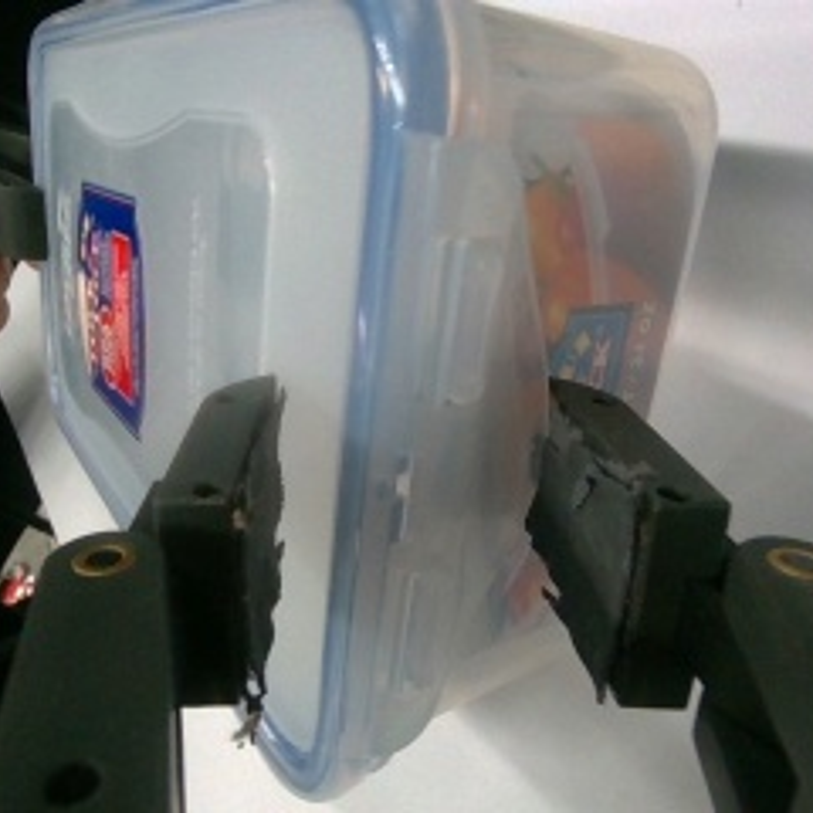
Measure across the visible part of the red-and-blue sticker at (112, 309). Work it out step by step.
Physical size ≈ 6.1 cm
Edge pixels: (106, 190), (118, 416)
Size in pixels = √((118 - 106)² + (416 - 190)²) = 226 px
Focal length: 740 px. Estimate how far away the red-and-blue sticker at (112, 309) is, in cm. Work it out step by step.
Depth = focal length × physical size / size in pixels = 740 × 6.1 / 226 = 20.0 cm
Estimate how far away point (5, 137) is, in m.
0.28
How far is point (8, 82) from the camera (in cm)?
56.7
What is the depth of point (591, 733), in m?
0.14
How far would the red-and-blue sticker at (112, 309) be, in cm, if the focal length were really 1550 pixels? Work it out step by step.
Depth = focal length × physical size / size in pixels = 1550 × 6.1 / 226 = 41.8 cm
